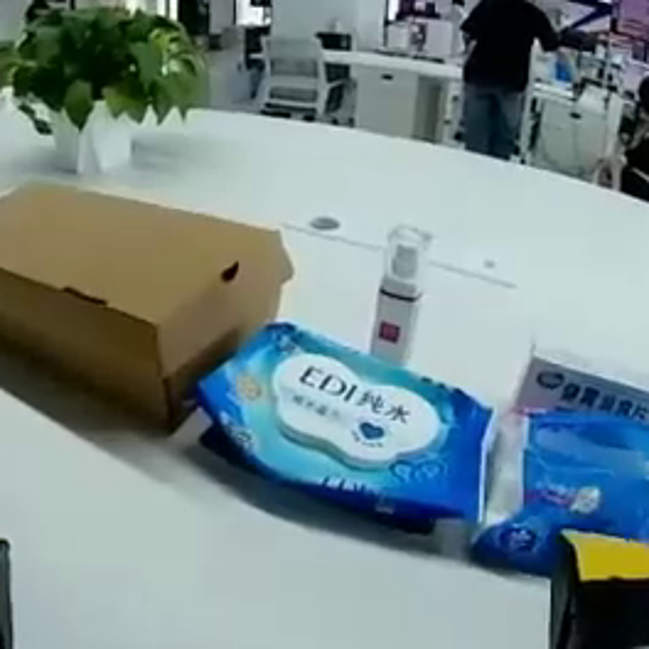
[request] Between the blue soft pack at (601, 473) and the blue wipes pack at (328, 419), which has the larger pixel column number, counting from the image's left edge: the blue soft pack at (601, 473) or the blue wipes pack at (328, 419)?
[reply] the blue soft pack
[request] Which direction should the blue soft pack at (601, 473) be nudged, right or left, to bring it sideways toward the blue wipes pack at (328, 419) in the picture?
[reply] left
